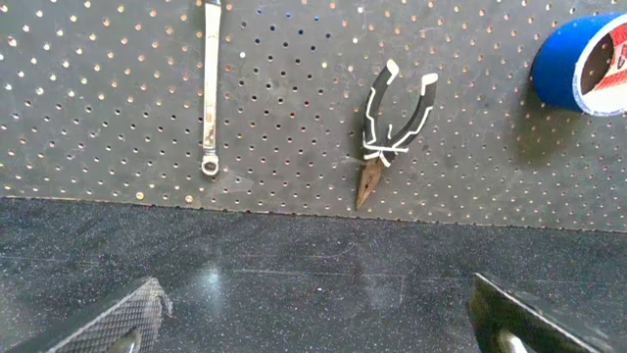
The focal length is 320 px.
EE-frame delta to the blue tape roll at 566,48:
22.3 cm right, 5.1 cm up, 25.8 cm forward
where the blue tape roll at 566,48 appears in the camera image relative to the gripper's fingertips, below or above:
above
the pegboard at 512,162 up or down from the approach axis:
down
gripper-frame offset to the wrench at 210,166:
11.8 cm left, 6.6 cm down, 23.0 cm forward
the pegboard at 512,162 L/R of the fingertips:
right
